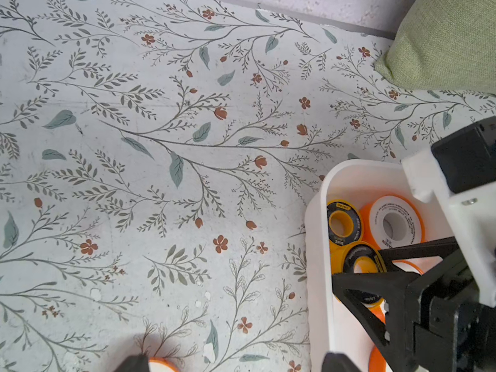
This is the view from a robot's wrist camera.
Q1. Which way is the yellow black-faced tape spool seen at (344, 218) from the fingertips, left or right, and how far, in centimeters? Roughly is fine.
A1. Right: 11 centimeters.

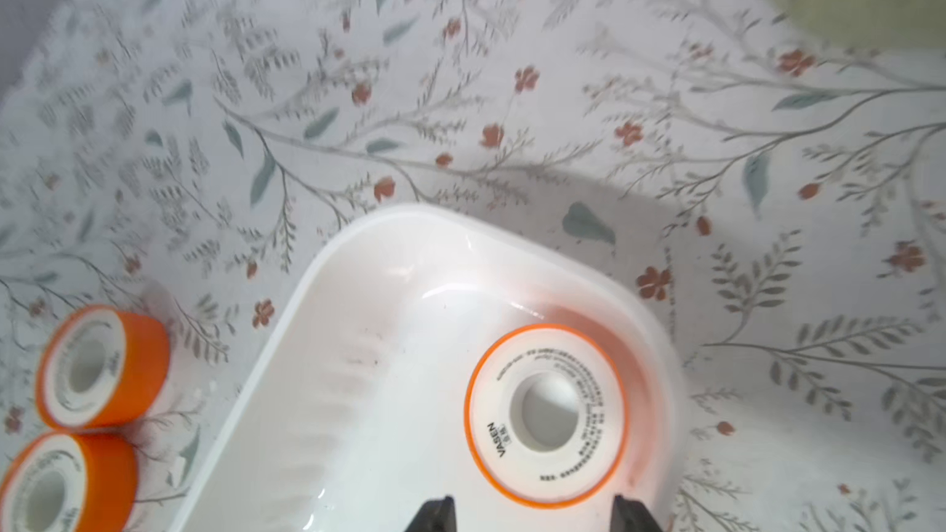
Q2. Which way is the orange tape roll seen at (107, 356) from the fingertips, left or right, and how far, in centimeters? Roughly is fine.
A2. Left: 27 centimeters.

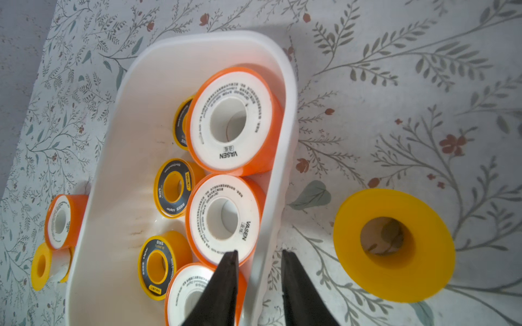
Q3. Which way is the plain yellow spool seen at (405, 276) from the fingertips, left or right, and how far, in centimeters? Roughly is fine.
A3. Right: 8 centimeters.

